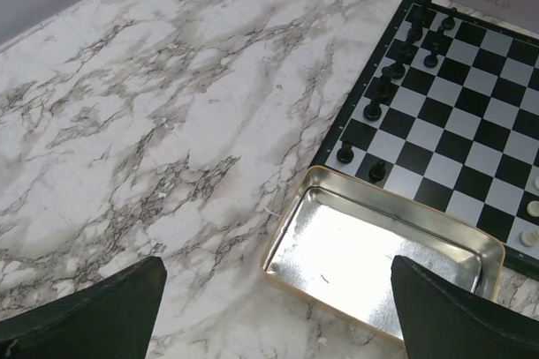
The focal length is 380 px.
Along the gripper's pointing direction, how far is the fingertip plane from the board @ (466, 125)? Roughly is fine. approx. 26 cm
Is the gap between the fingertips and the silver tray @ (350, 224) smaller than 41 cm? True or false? true
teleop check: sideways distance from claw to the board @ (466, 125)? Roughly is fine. 19 cm right
